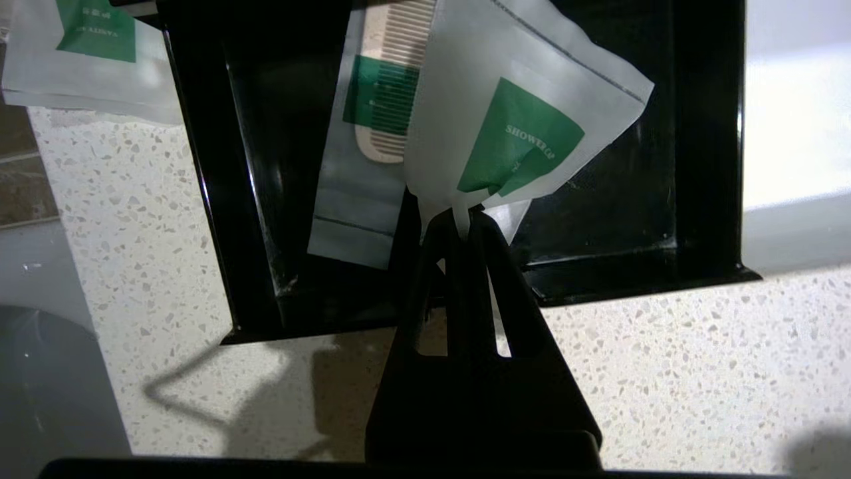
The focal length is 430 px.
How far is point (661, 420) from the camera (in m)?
0.23
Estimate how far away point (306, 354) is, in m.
0.23
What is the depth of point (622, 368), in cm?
22.4
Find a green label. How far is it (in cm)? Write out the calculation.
Location: (527, 138)
Endpoints: (507, 194), (544, 101)
Span in the image = sqrt((544 - 507)**2 + (194 - 101)**2) = 100 px
Real span ~ 2.5 cm
Distance from the camera = focal length * real span / span in the image = 430 * 2.5 / 100 = 10.8 cm
